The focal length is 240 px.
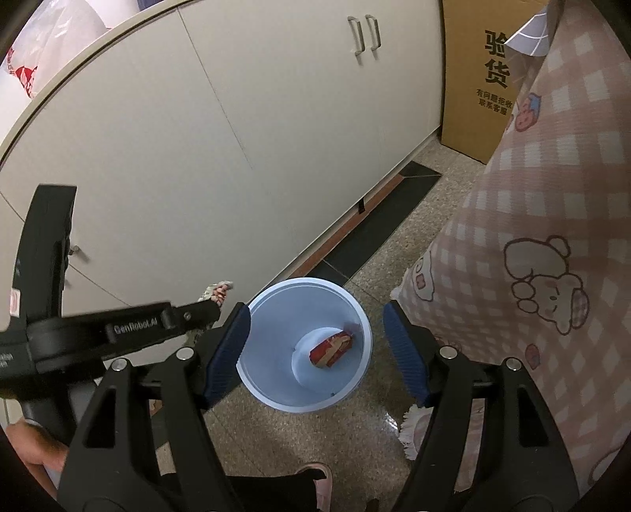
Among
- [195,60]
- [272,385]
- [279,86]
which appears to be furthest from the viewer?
[272,385]

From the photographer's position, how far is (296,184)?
1.834 ft

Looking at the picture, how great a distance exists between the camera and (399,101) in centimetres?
65.2

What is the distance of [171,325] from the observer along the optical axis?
100 mm

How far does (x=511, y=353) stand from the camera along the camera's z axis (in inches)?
6.52

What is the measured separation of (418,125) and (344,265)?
618mm

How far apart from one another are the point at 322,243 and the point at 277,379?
433 mm

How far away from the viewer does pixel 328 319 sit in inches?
23.45

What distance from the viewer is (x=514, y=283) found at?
11.7 cm

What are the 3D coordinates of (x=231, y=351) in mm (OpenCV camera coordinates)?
(-34, 43, 85)

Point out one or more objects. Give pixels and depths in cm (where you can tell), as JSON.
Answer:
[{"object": "bin", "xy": [276, 394], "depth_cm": 38.8}, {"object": "red carton", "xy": [331, 349], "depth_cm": 57.3}, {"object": "slipper", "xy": [324, 489]}, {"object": "pink checked cloth", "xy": [532, 256]}, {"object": "wrapper", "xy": [219, 292], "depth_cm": 18.6}]

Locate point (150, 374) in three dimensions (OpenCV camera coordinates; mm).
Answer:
(-58, 46, 61)

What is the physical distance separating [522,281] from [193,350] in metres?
0.18

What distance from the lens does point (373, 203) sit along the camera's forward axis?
33.48 inches

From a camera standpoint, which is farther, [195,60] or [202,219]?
[202,219]

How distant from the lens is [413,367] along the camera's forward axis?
74 millimetres

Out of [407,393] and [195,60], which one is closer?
[195,60]

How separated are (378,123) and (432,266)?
1.882ft
